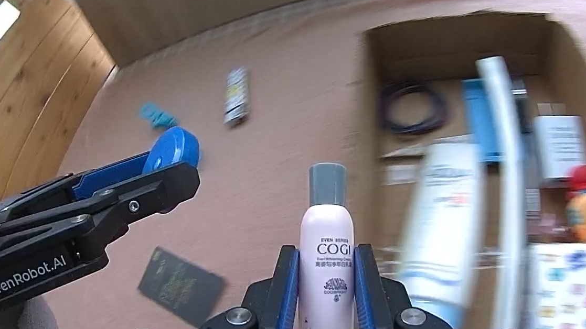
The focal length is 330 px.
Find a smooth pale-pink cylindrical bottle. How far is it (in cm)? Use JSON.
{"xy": [325, 291], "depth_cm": 10.7}
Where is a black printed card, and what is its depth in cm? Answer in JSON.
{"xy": [185, 288], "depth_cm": 25.1}
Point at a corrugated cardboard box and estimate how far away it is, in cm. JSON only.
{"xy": [438, 52], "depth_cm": 24.3}
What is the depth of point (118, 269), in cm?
29.0
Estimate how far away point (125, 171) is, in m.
0.169
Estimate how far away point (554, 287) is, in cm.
13.4
